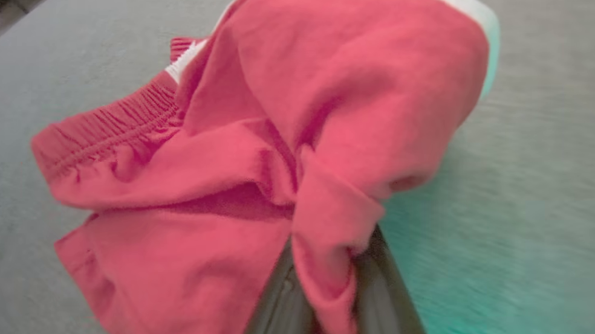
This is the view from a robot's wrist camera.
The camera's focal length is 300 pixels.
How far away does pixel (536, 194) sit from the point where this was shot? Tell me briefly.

Pixel (536, 194) is at a depth of 4.2 inches.

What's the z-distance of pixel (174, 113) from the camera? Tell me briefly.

Looking through the camera, pixel (174, 113) is about 5.5 inches away.

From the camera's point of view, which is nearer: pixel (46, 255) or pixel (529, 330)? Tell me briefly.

Comparing how far pixel (46, 255) and pixel (529, 330) are from the camera, the nearer is pixel (529, 330).

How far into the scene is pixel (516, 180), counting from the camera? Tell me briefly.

In camera coordinates, pixel (516, 180) has a depth of 4.3 inches.

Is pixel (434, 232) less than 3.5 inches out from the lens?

no

